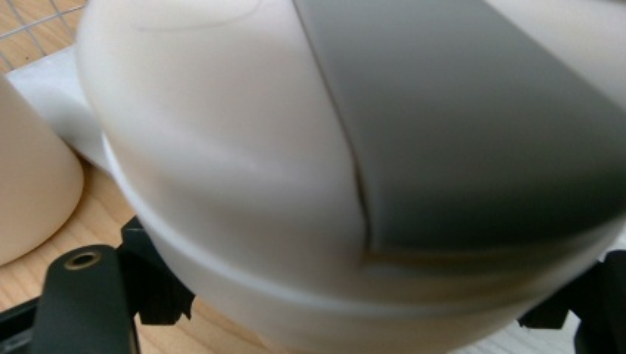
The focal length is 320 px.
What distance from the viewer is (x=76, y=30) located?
31.3 cm

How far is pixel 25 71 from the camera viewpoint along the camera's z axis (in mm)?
240

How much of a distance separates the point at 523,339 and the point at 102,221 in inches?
7.88

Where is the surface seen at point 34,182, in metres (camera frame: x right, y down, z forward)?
(-0.132, 0.003, 0.151)

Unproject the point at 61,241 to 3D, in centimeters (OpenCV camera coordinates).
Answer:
(-13.2, 3.4, 16.8)

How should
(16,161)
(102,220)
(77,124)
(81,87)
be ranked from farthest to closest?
1. (81,87)
2. (77,124)
3. (102,220)
4. (16,161)

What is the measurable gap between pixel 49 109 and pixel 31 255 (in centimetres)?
10.4

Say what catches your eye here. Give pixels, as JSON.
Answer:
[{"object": "bowl", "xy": [222, 148]}]

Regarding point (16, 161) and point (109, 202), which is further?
point (109, 202)

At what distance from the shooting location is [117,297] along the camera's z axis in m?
0.054

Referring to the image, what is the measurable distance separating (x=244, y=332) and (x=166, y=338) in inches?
1.33

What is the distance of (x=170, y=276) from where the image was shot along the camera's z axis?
0.239 ft

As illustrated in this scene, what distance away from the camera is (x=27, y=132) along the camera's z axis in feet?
0.481

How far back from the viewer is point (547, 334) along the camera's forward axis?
104 mm

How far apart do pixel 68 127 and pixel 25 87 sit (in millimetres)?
65

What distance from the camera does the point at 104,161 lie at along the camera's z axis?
0.183 metres

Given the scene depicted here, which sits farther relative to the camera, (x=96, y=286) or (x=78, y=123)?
(x=78, y=123)

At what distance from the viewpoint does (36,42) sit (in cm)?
28.3
